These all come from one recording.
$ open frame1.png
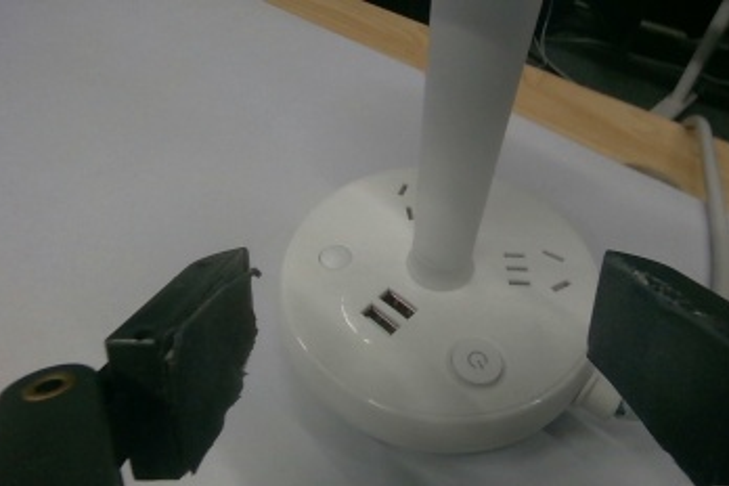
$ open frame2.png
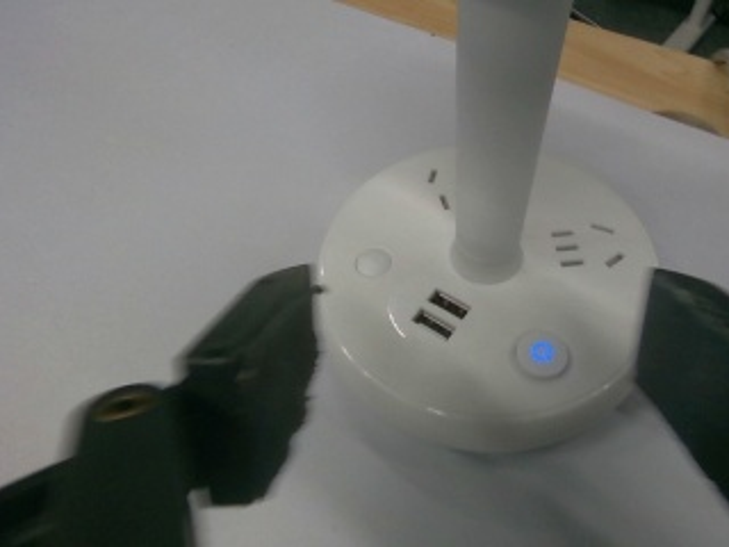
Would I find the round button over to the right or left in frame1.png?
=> right
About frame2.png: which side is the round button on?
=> right
